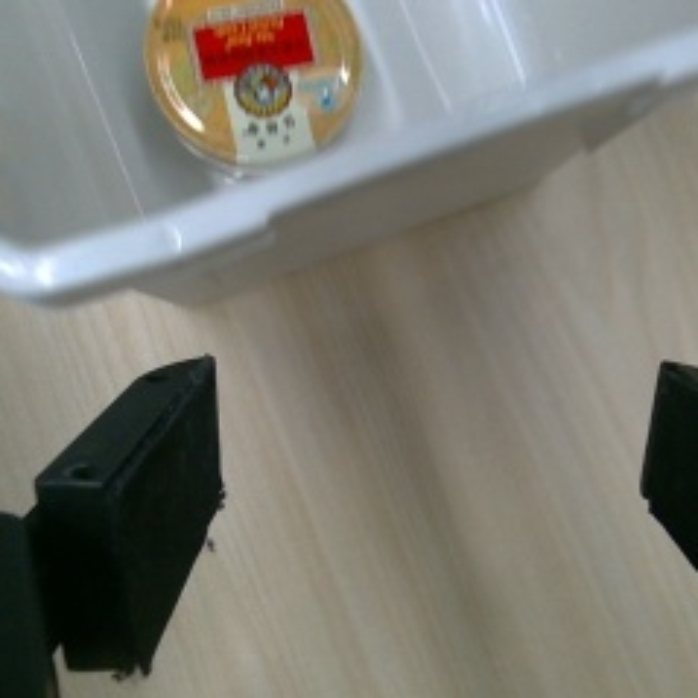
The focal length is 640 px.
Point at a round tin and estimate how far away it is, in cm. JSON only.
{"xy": [252, 62], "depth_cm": 19.7}
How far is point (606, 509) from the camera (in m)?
0.239
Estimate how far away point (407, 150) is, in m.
0.101
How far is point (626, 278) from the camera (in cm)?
24.3
